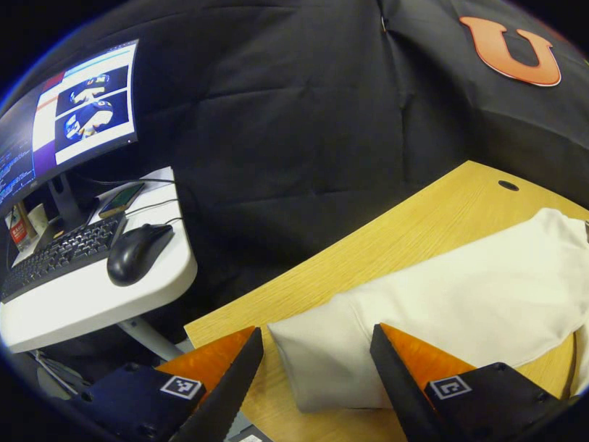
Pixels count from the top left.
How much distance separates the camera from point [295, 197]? Approx. 70.1cm
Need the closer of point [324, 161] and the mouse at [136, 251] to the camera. The mouse at [136, 251]
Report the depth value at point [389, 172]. Approx. 68.5cm
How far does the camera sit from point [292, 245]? Approx. 79.3cm
